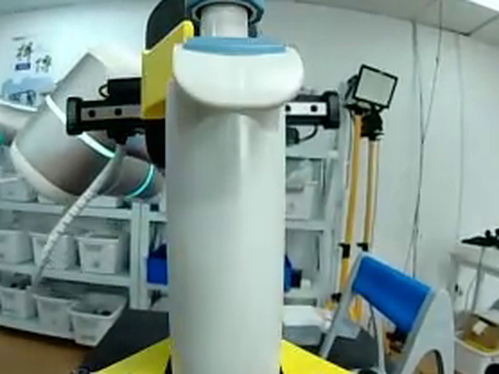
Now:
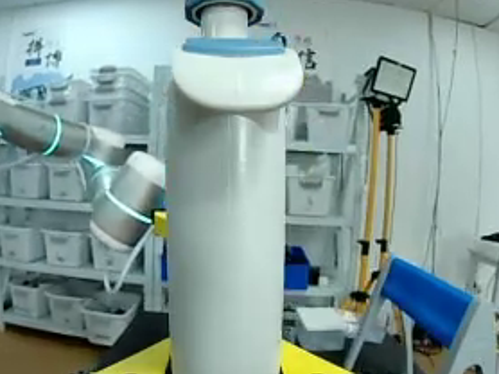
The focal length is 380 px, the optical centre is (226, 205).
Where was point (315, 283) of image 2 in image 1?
[297, 285]
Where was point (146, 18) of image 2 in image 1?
[133, 25]
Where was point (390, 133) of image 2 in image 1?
[371, 140]
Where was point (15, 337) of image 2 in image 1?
[2, 337]
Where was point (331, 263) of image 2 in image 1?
[313, 266]
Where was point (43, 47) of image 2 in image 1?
[33, 52]
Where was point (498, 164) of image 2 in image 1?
[479, 169]
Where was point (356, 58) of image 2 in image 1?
[339, 66]
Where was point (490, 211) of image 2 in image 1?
[472, 215]
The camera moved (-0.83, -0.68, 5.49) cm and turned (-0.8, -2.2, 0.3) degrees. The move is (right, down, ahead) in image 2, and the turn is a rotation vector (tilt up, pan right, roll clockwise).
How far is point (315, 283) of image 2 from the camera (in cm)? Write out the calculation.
In image 1: (297, 285)
Lens distortion: small
Without the rotation = (297, 285) rotated by (0.8, 2.2, -0.3) degrees = (312, 280)
Parallax in x = 312 - 315 = -3 px, too small to triangulate
Estimated depth ≈ 223.4 cm
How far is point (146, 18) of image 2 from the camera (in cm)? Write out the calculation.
In image 1: (133, 25)
Lens distortion: too large to triangulate
Estimated depth ≈ 265.5 cm
